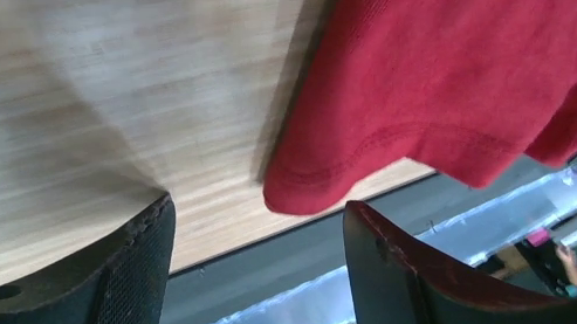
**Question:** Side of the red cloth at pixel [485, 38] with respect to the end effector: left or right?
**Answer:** Right.

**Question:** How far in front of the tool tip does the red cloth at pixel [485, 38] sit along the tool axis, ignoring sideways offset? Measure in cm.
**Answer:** 2.4 cm.

